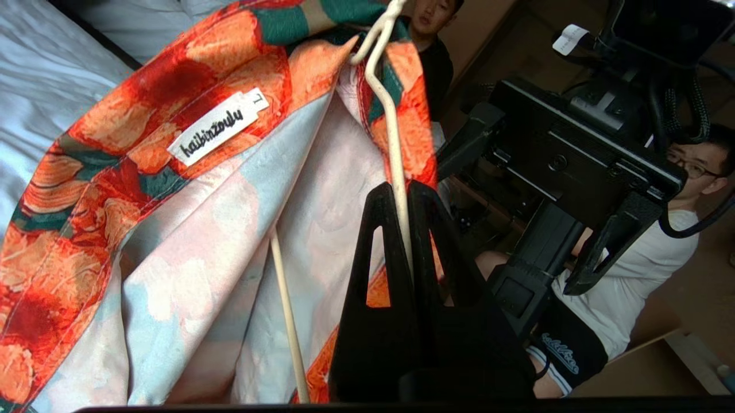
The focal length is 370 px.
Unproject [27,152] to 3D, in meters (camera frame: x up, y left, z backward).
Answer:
(0.079, 0.453, -0.498)

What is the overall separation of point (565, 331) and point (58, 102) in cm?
147.0

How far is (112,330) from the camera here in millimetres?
197

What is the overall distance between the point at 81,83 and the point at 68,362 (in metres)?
0.709

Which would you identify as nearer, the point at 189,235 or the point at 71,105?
the point at 189,235

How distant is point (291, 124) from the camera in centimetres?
17.8

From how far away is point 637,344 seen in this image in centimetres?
140.6

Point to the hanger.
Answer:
(388, 120)

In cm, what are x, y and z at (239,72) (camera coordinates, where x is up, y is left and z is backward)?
(6.4, 5.8, -17.1)

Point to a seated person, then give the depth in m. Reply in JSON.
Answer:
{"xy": [624, 283], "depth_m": 1.187}

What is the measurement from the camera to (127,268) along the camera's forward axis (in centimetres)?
21.0

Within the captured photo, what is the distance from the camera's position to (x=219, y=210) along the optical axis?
187 mm

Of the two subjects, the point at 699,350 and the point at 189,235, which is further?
the point at 699,350

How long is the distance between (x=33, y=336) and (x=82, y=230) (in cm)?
5.9

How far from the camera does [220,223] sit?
0.188 meters

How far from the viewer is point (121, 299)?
0.205 m

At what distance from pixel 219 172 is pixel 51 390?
140 millimetres

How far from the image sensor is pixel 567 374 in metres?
1.185

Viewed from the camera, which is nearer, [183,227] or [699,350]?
[183,227]
